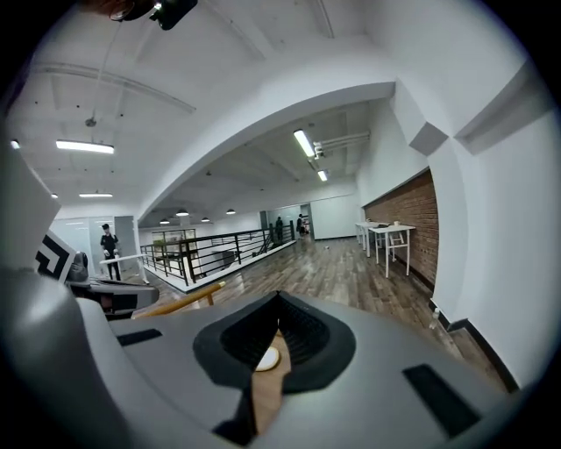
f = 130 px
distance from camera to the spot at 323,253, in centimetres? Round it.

~398 cm.

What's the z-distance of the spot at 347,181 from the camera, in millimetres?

~5047 mm.

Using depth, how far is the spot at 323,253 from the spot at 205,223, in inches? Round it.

~175 in.

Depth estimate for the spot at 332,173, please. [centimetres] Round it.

~517 cm.

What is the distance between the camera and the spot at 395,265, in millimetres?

~1971 mm.

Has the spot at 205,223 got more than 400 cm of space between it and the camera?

Yes.

